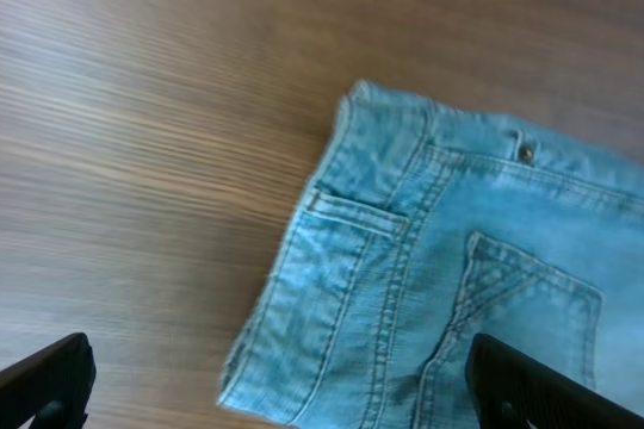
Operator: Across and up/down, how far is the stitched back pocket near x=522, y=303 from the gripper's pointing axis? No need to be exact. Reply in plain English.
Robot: The in-plane displacement from the gripper axis to the stitched back pocket near x=522, y=303 amounts to 14 cm to the right and 8 cm down.
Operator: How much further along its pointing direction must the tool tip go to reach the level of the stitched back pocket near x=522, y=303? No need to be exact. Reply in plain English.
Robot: Depth-wise, along the approach, the stitched back pocket near x=522, y=303 lies in front of the fingers by 11 cm.
